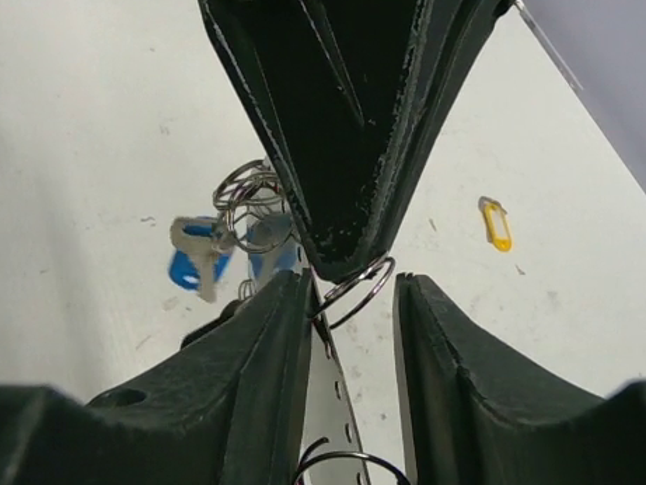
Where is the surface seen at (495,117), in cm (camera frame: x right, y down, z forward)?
(19.2, -14.0, 66.0)

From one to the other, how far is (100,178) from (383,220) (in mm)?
315

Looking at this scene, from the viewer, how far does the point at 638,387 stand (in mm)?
33

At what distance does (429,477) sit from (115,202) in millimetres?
359

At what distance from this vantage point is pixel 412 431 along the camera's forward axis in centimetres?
10.5

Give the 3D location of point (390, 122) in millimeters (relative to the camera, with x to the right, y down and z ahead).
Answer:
(15, -27, 136)

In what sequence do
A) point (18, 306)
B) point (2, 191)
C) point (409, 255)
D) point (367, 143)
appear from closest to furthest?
point (367, 143), point (18, 306), point (2, 191), point (409, 255)

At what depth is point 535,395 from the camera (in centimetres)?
7.1

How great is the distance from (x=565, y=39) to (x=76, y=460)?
3.003 feet

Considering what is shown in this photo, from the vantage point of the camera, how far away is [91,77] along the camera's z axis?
453 mm

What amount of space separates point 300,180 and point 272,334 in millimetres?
53

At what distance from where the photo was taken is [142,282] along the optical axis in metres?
0.382

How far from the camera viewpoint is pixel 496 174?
601 millimetres

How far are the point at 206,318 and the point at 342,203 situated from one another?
26.4cm

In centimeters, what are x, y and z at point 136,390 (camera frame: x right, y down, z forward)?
(-2.3, 1.8, 7.8)

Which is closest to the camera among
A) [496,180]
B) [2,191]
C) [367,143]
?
[367,143]

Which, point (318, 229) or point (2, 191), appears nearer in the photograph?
point (318, 229)

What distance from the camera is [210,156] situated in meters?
0.460

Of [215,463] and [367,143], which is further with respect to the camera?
[367,143]

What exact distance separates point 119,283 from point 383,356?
0.179 meters

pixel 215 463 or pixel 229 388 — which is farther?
pixel 229 388

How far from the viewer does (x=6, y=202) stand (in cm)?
37.4

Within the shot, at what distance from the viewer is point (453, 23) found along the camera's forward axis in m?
0.142
